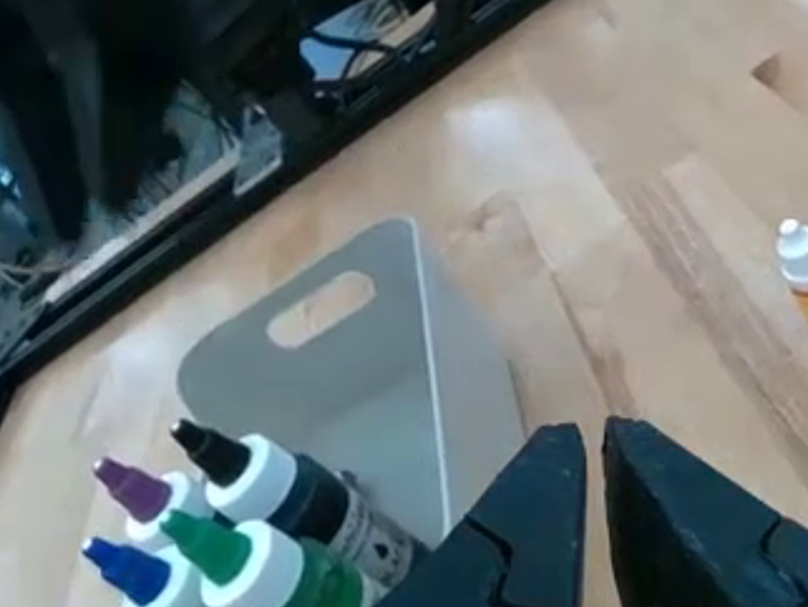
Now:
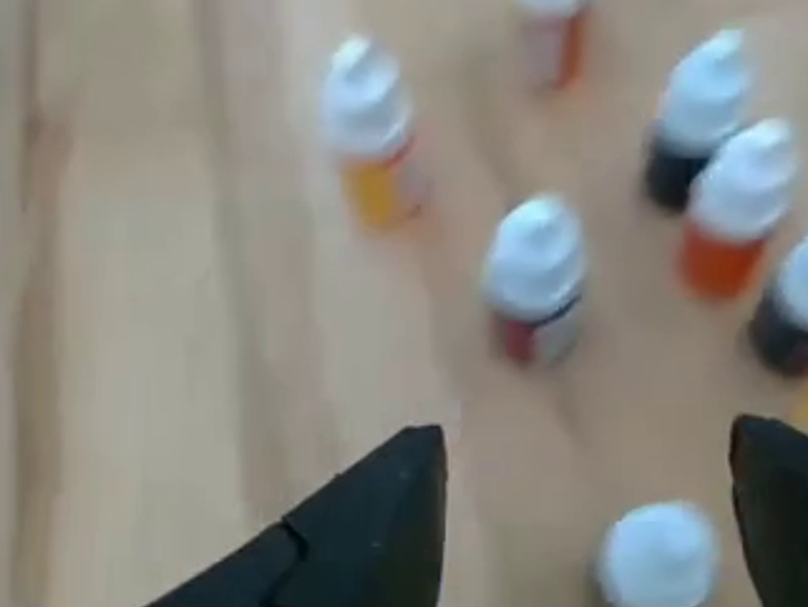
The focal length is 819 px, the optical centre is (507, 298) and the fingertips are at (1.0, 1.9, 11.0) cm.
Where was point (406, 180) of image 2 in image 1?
out of view
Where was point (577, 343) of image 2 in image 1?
out of view
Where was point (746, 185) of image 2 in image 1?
out of view
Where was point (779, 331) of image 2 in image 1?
out of view
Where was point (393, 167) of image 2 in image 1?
out of view
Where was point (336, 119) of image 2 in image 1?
[789, 269]
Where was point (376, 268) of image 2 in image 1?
out of view
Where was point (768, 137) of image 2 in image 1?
out of view
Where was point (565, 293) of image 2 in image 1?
out of view
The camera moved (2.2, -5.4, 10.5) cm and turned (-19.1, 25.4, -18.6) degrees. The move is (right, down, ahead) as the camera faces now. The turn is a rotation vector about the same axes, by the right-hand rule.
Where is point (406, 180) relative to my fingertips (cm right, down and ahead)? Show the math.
Same point in image 1: out of view, so can't triangulate
Estimated depth ≈ 19.0 cm
Right of the camera = (x − centre x) × depth / focal length = (406 − 507) × 19.0 / 819 = -2.3 cm
Down from the camera = (y − centre y) × depth / focal length = (180 − 298) × 19.0 / 819 = -2.7 cm
From the fingertips = (right, down, depth) − fingertips = (-2.3, -2.7, 19.0) − (1.0, 1.9, 11.0) = (-3.3, -4.6, 8.0) cm
If I closed now, would that point be between the fingertips? no
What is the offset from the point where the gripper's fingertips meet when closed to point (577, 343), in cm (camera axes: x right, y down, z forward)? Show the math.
Same point in image 1: out of view, so can't triangulate
Estimated depth ≈ 18.4 cm
Right of the camera = (x − centre x) × depth / focal length = (577 − 507) × 18.4 / 819 = 1.6 cm
Down from the camera = (y − centre y) × depth / focal length = (343 − 298) × 18.4 / 819 = 1.0 cm
From the fingertips = (right, down, depth) − fingertips = (1.6, 1.0, 18.4) − (1.0, 1.9, 11.0) = (0.6, -0.9, 7.4) cm
If I closed now, would that point be between the fingertips? no
